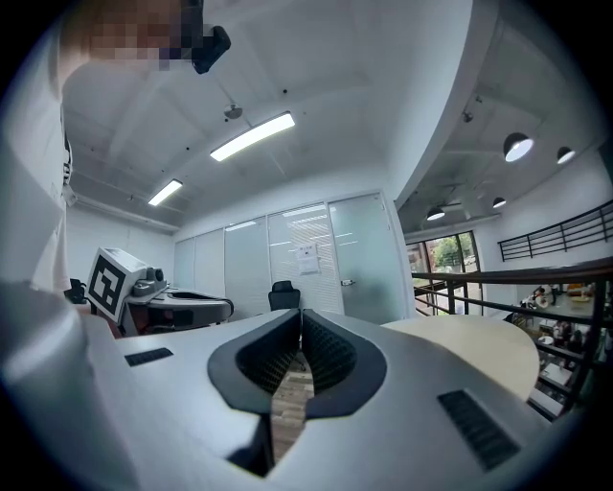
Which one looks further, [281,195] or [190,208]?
[190,208]

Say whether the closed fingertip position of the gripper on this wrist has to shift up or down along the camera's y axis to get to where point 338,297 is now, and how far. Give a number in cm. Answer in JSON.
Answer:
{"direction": "down", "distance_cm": 79.4}

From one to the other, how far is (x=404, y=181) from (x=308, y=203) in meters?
1.512

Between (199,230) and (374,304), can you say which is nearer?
(374,304)

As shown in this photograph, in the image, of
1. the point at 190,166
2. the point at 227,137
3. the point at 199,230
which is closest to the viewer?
the point at 227,137

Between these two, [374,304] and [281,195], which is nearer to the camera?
[374,304]

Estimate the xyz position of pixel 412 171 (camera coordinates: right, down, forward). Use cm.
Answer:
(122.5, -81.5, 135.5)

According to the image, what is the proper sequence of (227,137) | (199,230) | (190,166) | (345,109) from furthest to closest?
(199,230) > (190,166) > (227,137) > (345,109)

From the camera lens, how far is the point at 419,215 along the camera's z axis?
4000 mm

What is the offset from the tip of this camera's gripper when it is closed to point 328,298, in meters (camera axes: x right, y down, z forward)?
(0.348, 0.821, 2.028)

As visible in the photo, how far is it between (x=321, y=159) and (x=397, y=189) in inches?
58.47

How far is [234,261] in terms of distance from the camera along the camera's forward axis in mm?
2756

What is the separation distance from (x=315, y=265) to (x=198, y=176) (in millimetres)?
3431

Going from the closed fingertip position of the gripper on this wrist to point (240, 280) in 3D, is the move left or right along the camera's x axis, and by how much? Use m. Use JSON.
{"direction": "left", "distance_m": 1.257}

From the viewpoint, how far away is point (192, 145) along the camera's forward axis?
81.41 inches

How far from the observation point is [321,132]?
91.14 inches

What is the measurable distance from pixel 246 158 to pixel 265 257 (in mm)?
2119

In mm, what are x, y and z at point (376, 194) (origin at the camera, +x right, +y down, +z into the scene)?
(1167, -785, 2184)

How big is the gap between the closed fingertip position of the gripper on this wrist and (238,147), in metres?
2.133

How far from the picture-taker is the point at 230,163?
2.745m

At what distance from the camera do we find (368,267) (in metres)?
2.069

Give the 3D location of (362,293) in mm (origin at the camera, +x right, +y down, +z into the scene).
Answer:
(849, 779, 2025)

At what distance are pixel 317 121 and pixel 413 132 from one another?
65.13 inches

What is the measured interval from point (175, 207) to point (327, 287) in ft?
16.306

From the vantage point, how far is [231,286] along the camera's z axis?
2.688m

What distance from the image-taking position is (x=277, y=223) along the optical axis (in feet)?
8.549

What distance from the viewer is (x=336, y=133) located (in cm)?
234.7
